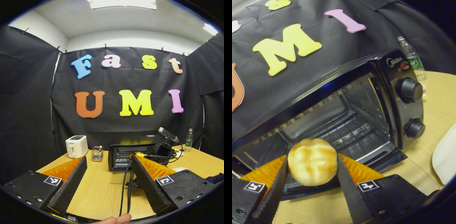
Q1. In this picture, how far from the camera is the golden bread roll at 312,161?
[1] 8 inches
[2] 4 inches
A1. [2]

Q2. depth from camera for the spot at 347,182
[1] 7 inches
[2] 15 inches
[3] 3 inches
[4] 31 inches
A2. [3]

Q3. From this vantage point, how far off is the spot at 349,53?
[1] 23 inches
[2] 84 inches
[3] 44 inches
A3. [1]

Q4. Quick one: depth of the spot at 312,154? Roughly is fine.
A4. 5 inches

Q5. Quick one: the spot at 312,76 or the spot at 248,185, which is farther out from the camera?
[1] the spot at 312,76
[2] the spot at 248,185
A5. [1]

